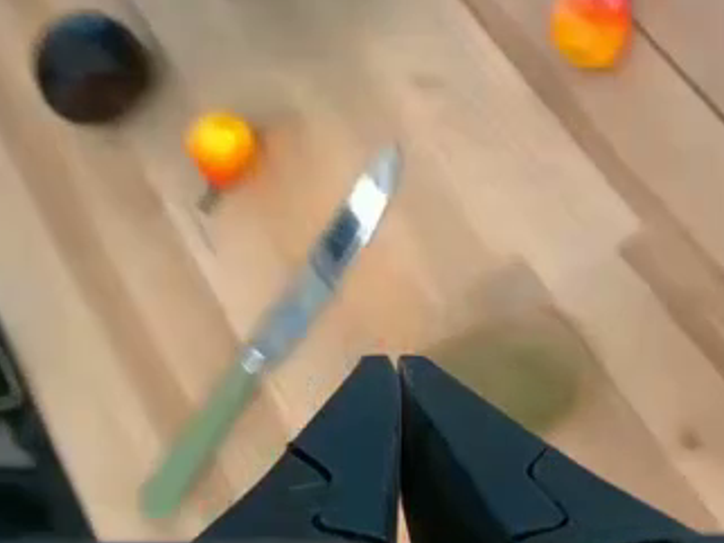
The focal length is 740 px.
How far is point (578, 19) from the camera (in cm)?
27.1
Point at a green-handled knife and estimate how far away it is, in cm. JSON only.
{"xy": [350, 230], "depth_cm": 33.4}
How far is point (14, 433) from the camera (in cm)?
41.7
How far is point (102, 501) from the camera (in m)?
0.397
